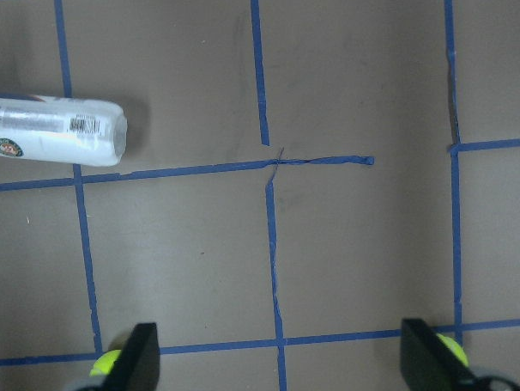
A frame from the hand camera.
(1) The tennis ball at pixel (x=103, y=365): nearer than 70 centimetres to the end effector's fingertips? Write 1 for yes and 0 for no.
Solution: 1
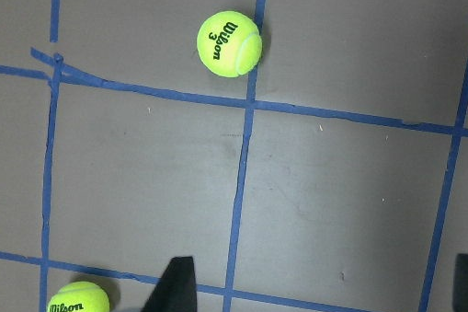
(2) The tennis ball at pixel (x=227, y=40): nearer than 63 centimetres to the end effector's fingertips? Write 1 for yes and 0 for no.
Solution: 1
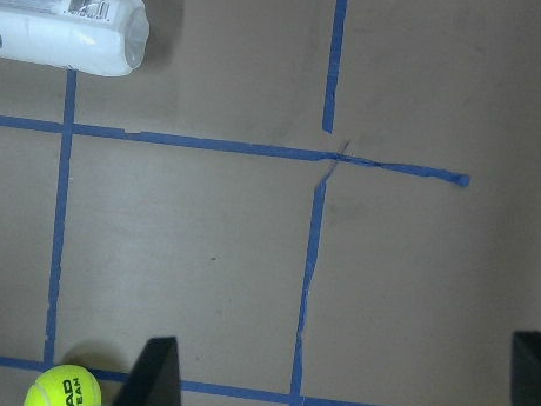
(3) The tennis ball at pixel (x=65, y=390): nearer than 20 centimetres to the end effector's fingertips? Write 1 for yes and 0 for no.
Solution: 0
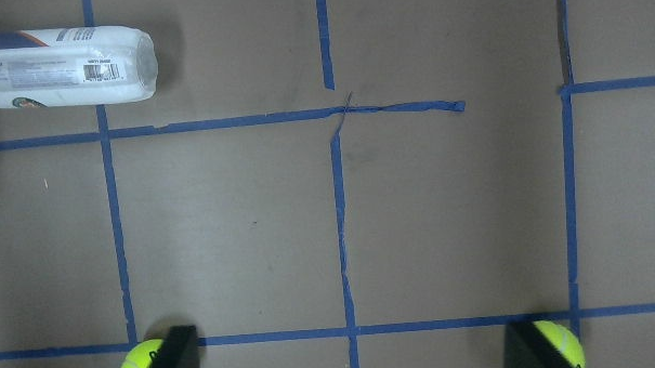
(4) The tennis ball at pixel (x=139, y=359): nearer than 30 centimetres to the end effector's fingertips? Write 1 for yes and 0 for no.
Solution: 0
